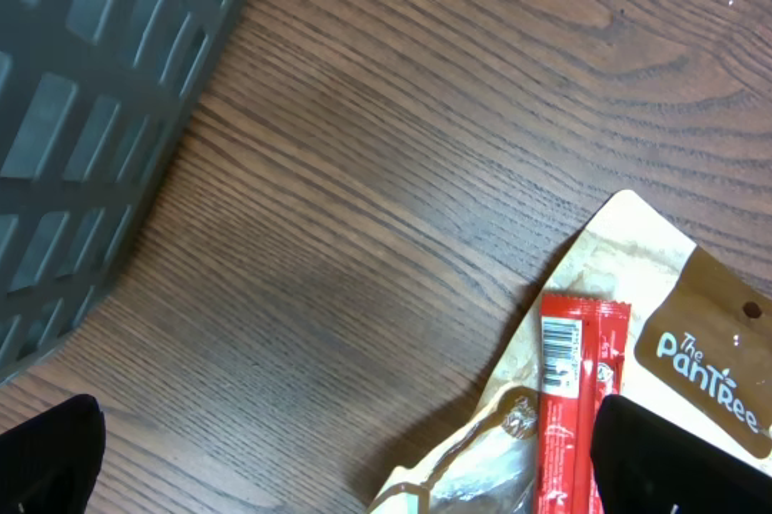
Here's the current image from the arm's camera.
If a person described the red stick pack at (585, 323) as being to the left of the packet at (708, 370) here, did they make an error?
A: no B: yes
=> A
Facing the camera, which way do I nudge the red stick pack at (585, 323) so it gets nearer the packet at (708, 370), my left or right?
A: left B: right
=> A
